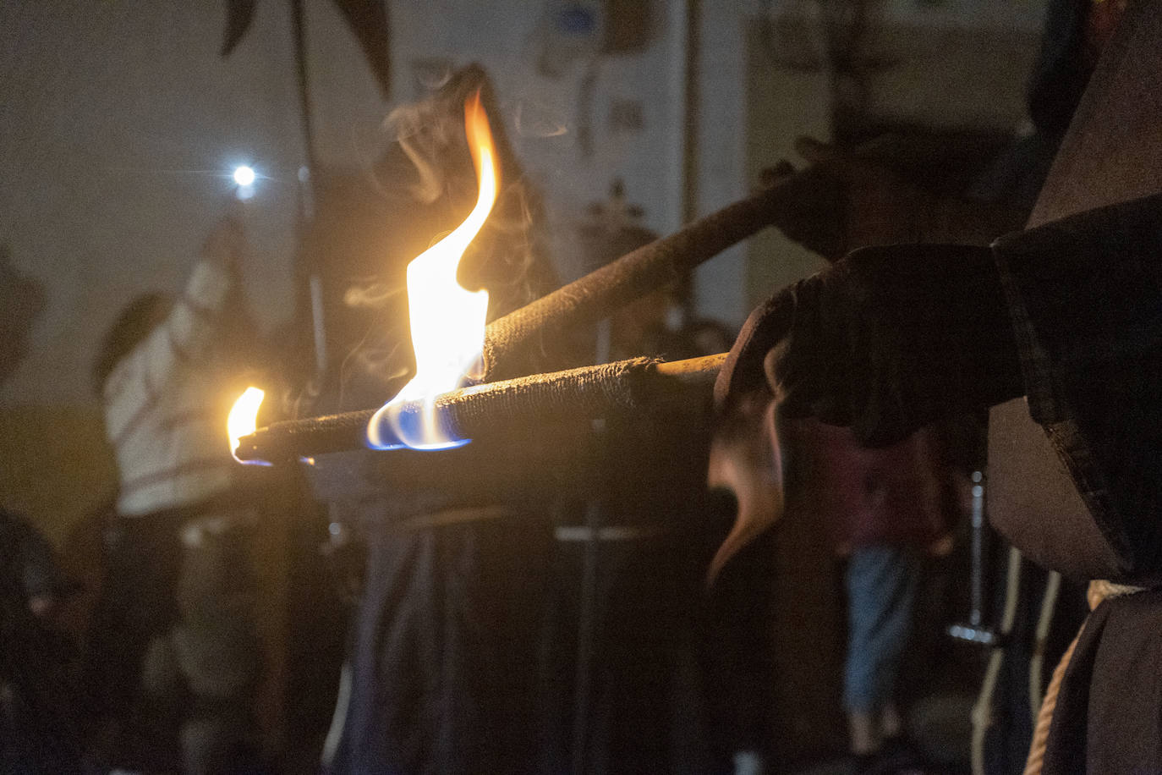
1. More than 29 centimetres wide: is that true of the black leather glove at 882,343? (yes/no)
no
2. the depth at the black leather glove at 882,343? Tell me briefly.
It's roughly 52.6 centimetres from the lens.
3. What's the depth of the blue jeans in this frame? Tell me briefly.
Roughly 186.3 centimetres from the viewpoint.
